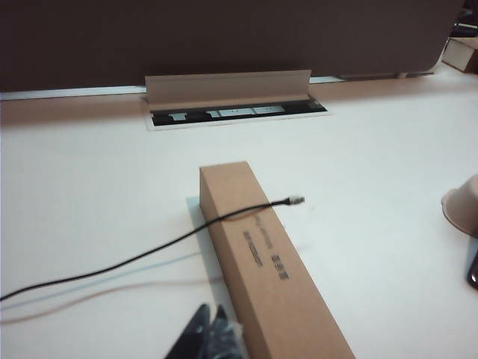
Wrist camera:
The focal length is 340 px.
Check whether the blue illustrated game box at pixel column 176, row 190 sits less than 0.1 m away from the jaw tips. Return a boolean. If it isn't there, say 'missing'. missing
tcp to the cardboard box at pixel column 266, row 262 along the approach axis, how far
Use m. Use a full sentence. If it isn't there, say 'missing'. Along where the gripper points, the separation between its tips and the cardboard box at pixel column 266, row 262 is 0.187 m.
